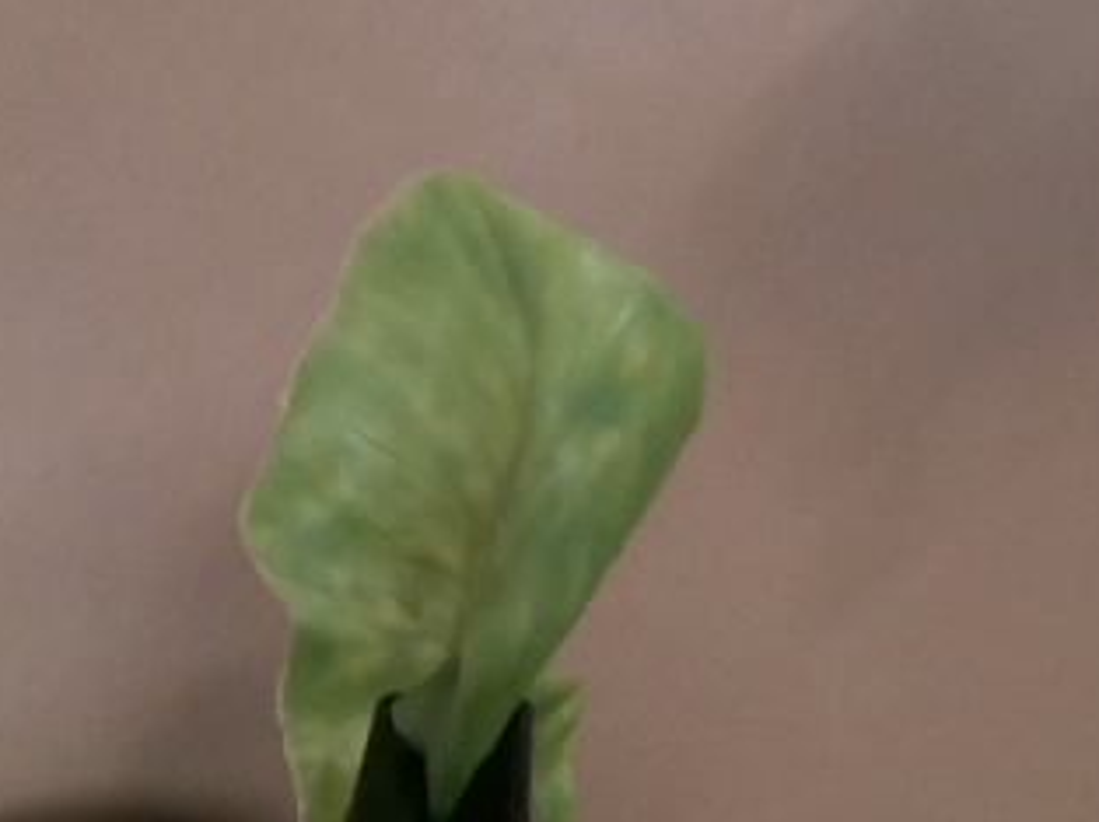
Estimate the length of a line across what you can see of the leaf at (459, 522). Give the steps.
Actual size ≈ 4.1 cm
Edges: (266, 457), (605, 571)
Size in the image = sqrt((605 - 266)^2 + (571 - 457)^2) = 358 px
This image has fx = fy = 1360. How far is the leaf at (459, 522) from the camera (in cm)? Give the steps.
Distance = focal length * actual size / size in the image = 1360 * 4.1 / 358 = 15.6 cm
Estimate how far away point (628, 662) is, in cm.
31.4
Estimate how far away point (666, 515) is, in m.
0.312
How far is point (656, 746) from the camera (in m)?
0.316
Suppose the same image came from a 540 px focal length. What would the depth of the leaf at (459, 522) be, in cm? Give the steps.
Distance = focal length * actual size / size in the image = 540 * 4.1 / 358 = 6.2 cm
